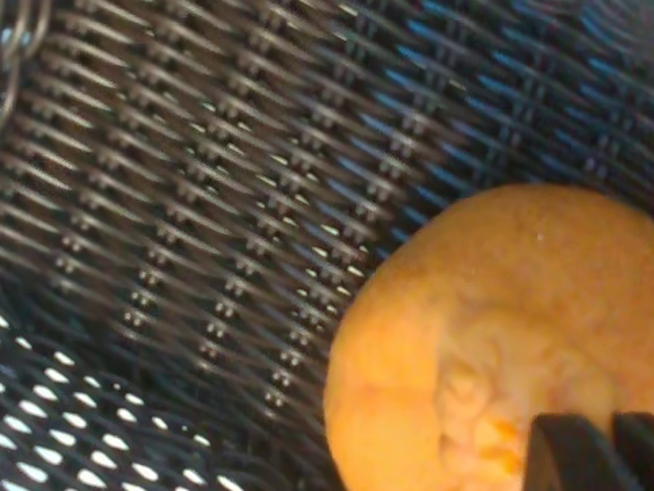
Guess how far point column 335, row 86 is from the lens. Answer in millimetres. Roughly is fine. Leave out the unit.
195

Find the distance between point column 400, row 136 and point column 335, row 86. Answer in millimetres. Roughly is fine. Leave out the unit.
23

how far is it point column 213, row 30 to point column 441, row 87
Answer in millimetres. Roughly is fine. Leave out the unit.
65

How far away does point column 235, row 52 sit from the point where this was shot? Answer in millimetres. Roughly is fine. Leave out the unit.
195

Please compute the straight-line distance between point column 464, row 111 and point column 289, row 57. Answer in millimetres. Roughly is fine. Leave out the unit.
50

